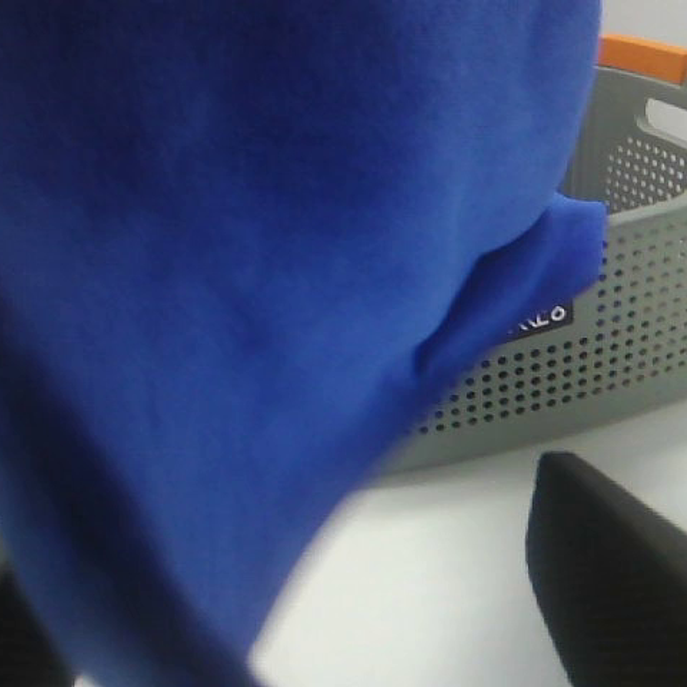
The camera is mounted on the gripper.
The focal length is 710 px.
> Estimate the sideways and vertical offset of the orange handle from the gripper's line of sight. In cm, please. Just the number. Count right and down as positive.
(22, -6)
